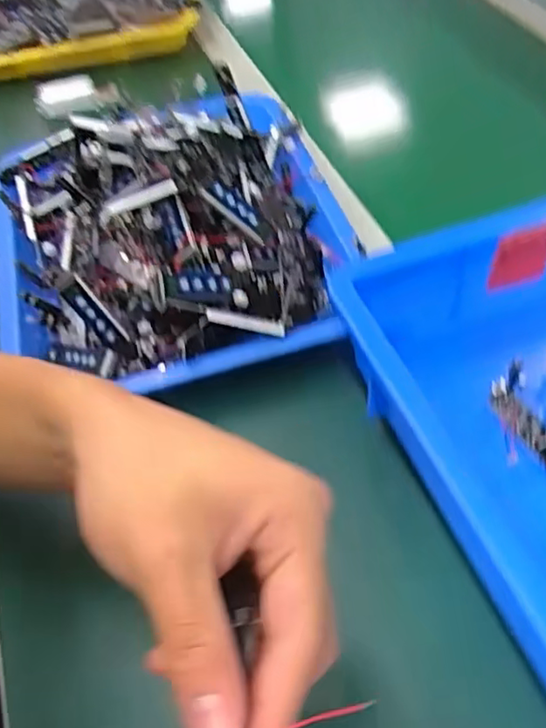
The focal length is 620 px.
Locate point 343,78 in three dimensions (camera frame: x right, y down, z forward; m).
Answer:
(0.249, -0.923, 2.257)

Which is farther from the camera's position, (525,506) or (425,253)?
(425,253)

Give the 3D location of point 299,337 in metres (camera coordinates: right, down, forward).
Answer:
(0.019, -0.012, 0.411)

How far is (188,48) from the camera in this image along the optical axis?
78.1cm

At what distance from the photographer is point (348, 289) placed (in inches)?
14.46

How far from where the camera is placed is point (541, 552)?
308 mm

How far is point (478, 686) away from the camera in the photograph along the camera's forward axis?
0.297 m

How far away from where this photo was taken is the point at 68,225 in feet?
1.608

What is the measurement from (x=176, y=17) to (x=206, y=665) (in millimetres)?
765

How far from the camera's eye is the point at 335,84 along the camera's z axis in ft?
7.605

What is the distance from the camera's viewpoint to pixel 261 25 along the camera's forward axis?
7.350 feet

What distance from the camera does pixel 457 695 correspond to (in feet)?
0.985

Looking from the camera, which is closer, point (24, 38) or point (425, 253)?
point (425, 253)

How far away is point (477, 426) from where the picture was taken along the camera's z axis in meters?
0.360

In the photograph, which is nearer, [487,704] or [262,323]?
[487,704]

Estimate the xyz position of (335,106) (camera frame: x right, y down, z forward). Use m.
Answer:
(0.242, -0.900, 2.440)

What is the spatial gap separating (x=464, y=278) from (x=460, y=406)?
8.9 centimetres

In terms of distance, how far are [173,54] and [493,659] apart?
2.397 feet

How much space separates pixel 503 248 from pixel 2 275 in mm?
396

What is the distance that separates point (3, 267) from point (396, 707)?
1.492ft

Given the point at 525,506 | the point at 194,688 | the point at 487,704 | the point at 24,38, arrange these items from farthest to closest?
1. the point at 24,38
2. the point at 525,506
3. the point at 487,704
4. the point at 194,688

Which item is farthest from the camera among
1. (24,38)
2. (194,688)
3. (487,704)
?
(24,38)

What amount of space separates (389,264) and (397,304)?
3.1 centimetres
